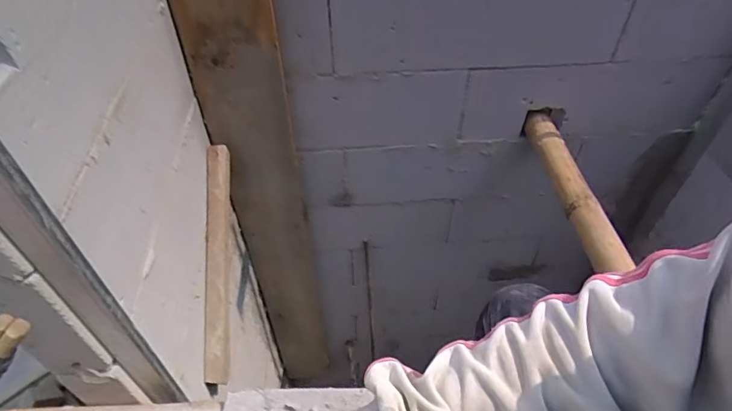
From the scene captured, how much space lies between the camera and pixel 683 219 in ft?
3.91

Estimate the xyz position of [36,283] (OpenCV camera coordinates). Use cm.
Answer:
(-31.0, 7.3, 44.9)

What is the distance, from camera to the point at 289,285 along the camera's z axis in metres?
1.55

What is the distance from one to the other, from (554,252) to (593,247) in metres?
0.60

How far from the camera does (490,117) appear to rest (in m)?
1.13

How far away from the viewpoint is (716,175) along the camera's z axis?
102.1 cm

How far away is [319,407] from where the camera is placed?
2.019 feet

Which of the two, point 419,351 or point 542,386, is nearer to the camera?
point 542,386

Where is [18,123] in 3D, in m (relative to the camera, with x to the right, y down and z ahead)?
(-0.319, -0.075, 0.438)

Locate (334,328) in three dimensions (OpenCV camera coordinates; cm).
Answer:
(-11.8, 46.8, 180.8)

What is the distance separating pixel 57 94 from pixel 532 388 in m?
0.52

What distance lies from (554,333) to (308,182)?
95.6cm

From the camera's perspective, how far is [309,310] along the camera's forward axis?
5.527ft

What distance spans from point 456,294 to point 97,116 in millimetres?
1366

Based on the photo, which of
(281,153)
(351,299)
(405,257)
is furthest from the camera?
(351,299)

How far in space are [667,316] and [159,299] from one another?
2.268ft

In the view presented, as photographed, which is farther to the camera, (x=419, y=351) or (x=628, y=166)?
(x=419, y=351)

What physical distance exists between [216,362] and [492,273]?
0.98m

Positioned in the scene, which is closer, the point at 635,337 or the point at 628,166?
the point at 635,337

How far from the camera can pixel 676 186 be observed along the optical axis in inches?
52.62

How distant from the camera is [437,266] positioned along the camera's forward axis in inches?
61.94

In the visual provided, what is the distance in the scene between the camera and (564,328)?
30.5 centimetres

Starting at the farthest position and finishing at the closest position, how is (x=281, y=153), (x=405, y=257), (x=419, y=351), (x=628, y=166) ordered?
1. (x=419, y=351)
2. (x=405, y=257)
3. (x=628, y=166)
4. (x=281, y=153)
